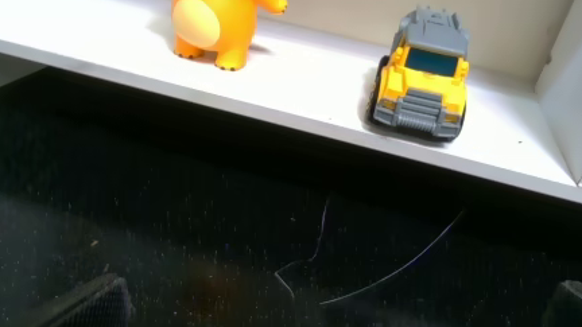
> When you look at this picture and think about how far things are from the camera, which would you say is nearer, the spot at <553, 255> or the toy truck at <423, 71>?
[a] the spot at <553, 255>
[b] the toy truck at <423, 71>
b
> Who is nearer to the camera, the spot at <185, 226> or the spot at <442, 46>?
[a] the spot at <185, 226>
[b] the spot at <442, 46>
b
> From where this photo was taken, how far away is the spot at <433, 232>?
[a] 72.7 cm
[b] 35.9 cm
b
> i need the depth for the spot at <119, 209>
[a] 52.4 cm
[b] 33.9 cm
b
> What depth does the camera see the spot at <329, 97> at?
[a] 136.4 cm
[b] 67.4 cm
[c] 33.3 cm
c
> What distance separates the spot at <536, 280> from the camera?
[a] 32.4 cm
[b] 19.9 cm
a
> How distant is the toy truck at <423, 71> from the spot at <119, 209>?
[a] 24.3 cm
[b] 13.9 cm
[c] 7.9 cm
a
